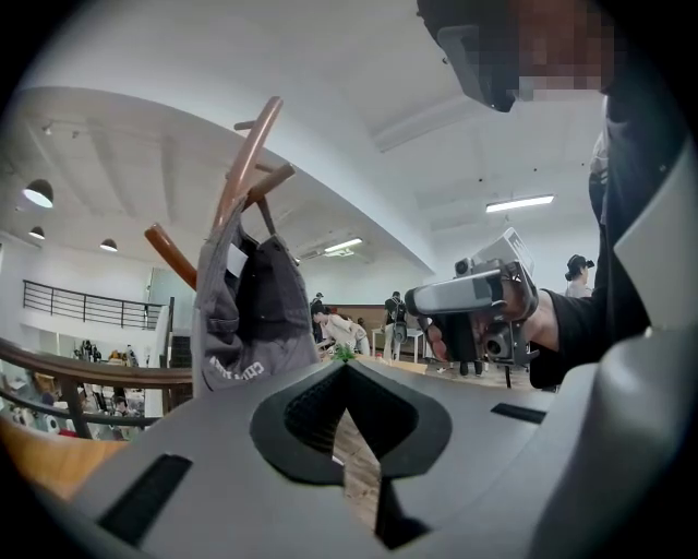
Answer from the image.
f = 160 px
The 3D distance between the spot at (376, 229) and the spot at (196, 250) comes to 16.8 feet.
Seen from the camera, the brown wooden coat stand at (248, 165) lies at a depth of 0.6 feet.
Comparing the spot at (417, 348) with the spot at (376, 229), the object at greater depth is the spot at (417, 348).
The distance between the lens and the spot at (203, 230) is 12.0 feet.
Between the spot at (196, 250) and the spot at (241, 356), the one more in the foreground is the spot at (241, 356).
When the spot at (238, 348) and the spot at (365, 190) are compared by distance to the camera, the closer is the spot at (238, 348).
